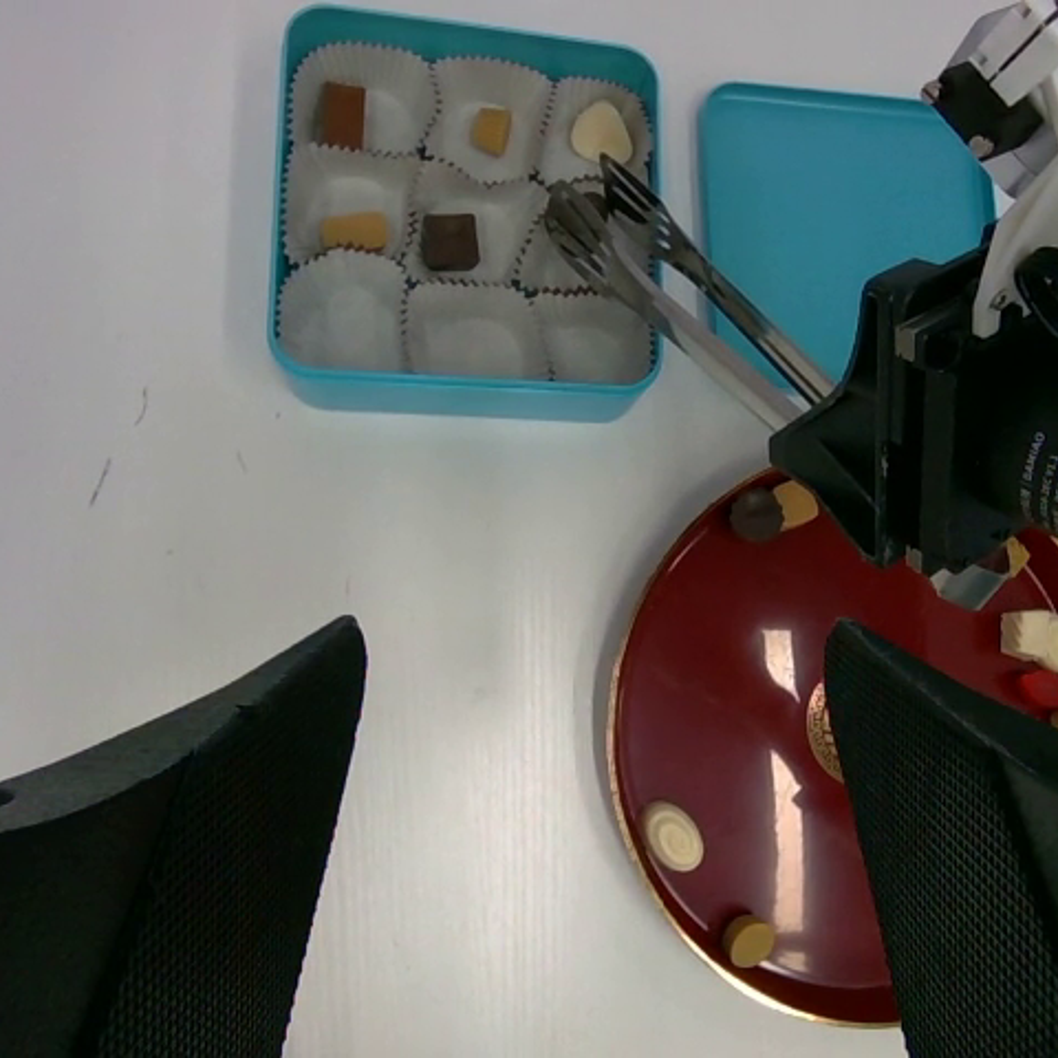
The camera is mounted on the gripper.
need width of the chocolate at 450,232
Use inches. A rough figure will do. Number only.
Answer: 1
Which sits closer to the camera, the chocolate at 450,232 or the blue lid, in this frame?
Answer: chocolate
How far back from the lens is the blue box at 349,391 in inches? A rough figure will do. Number only.
Answer: 16
Tell me how far into the scene the plate at 721,728 sits, measured from the camera. Use inches. A rough figure will do. Number only.
Answer: 18
